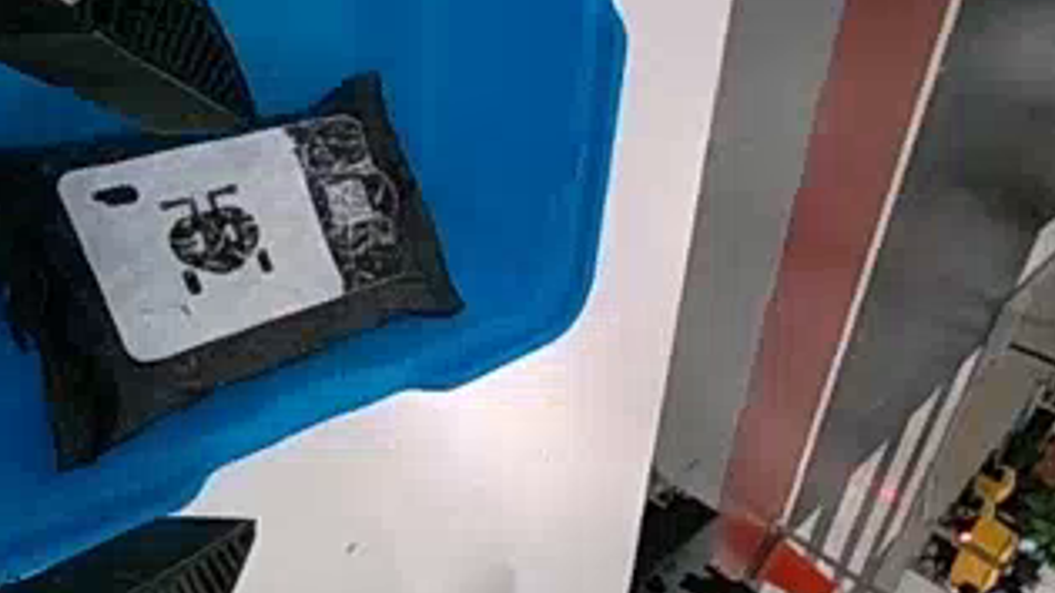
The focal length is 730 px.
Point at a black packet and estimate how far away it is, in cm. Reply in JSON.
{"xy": [115, 390], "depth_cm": 19.8}
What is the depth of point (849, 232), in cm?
294.8
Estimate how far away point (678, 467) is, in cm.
259.0
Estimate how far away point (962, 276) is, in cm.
460.0
